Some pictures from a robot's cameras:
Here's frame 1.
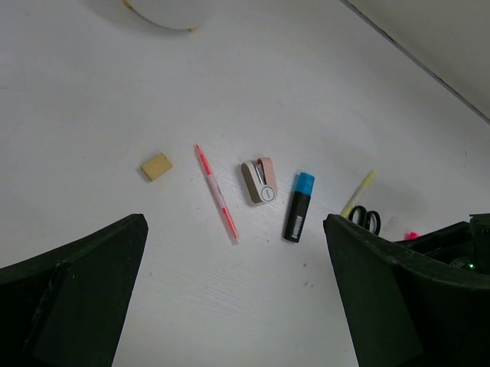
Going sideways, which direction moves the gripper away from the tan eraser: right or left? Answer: right
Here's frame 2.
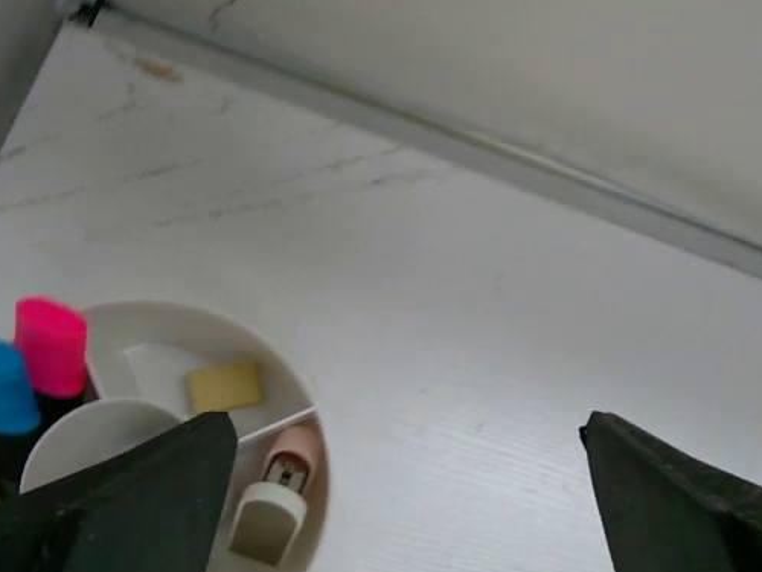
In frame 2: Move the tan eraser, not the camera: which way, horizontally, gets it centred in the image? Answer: right
